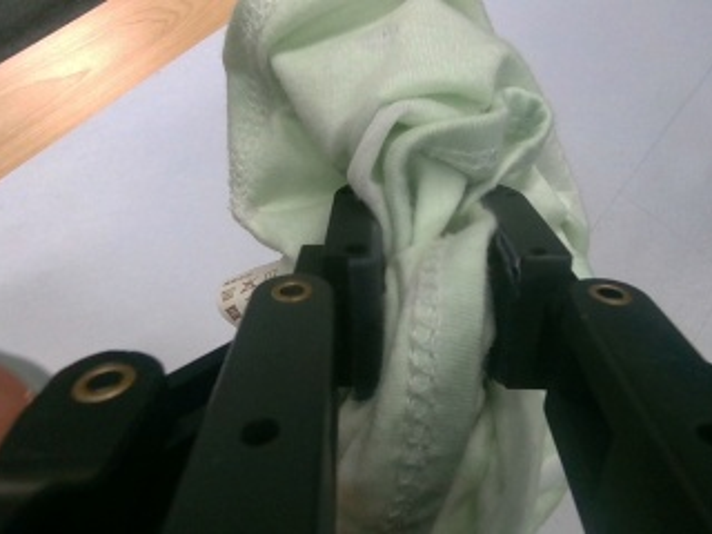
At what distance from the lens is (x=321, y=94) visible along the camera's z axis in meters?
0.102

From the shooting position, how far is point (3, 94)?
1.072 feet

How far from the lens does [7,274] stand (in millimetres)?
280

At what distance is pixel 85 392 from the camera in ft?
0.209

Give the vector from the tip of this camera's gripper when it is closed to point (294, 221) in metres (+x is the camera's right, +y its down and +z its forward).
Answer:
(-0.034, -0.018, 0.011)

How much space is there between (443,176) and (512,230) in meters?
0.020

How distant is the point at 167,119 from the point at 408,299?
293mm

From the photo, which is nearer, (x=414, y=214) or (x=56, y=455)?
(x=56, y=455)

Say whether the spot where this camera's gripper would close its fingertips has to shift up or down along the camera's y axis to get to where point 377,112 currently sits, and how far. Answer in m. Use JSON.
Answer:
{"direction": "up", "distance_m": 0.038}

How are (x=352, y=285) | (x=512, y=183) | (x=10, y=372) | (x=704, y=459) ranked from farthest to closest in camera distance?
(x=10, y=372) → (x=512, y=183) → (x=352, y=285) → (x=704, y=459)

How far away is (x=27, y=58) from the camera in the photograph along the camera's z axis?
340 mm

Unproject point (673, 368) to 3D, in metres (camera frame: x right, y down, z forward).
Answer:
(0.042, 0.013, 0.061)

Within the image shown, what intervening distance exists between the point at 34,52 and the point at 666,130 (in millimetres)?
456

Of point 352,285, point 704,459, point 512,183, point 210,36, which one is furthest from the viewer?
point 210,36

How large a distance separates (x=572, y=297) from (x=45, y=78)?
1.238ft

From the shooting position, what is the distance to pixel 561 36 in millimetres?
376

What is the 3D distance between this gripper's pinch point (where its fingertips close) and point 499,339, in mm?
27

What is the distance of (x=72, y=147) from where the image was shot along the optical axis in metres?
0.313

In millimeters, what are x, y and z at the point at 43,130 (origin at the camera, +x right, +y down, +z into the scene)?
(-199, -87, 319)

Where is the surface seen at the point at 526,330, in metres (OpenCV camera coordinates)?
(0.031, 0.011, 0.084)

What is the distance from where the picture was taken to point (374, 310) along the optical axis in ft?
0.284

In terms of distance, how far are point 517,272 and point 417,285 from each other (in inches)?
0.70

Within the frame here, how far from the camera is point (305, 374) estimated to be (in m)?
0.062

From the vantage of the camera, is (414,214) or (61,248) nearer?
(414,214)

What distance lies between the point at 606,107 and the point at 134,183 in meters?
0.337

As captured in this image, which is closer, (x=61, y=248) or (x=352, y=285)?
(x=352, y=285)

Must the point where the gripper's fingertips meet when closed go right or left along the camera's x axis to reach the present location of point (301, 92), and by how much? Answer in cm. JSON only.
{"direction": "left", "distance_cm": 3.0}
